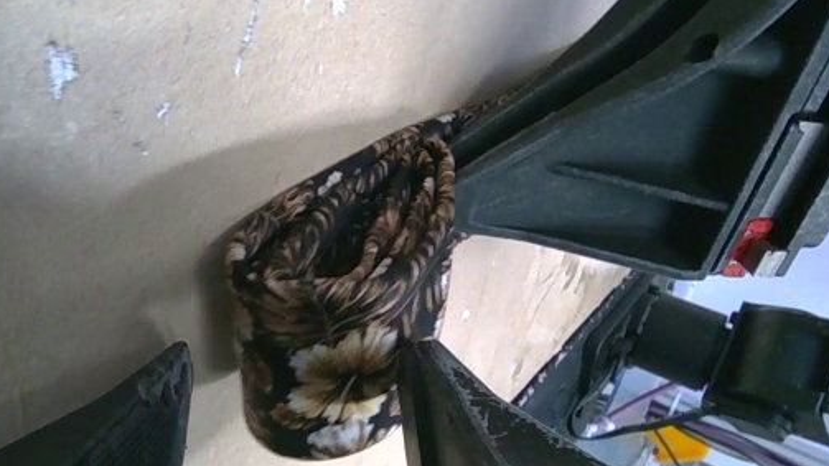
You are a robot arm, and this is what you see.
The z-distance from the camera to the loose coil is 6 in.
